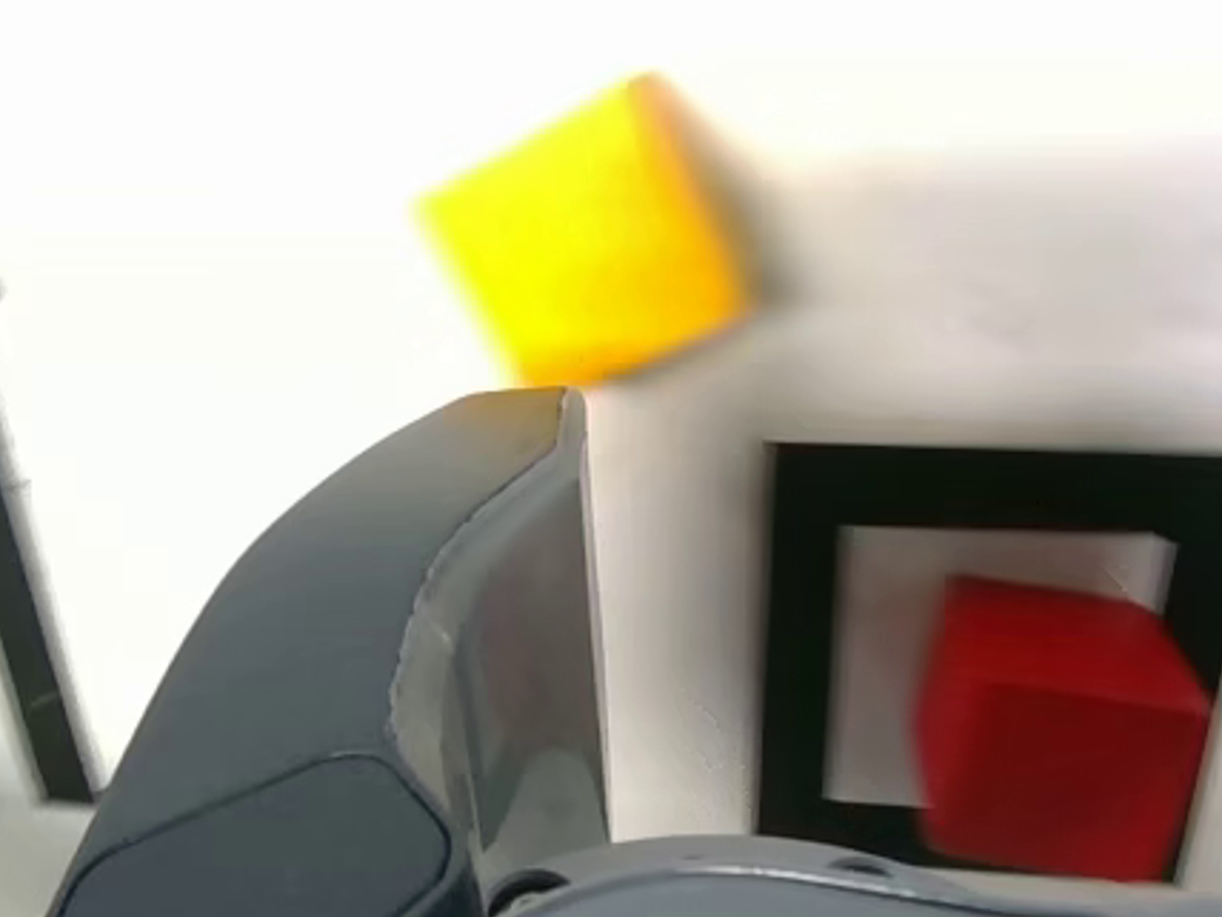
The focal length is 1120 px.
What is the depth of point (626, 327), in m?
0.176
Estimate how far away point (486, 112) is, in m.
0.206
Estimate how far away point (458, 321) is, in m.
0.224
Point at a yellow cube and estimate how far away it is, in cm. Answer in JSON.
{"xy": [589, 249], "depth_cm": 17.2}
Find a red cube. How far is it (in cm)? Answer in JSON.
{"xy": [1066, 707], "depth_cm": 19.5}
